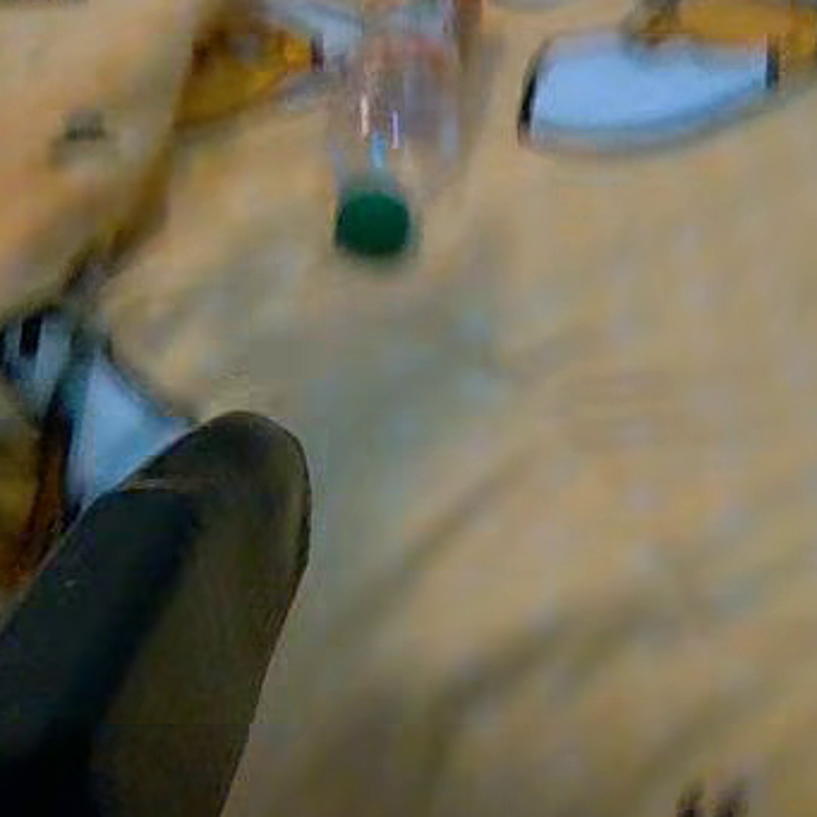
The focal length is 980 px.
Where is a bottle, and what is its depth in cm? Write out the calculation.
Pixel: (394, 137)
Opposite edges: (337, 96), (460, 112)
Span in pixels = √((460 - 337)² + (112 - 96)²) = 124 px
True span ≈ 5.2 cm
Depth = focal length · true span / span in pixels = 980 · 5.2 / 124 = 41.1 cm
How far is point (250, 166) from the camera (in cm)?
41.7
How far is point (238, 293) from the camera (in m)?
0.367
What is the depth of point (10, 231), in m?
0.358
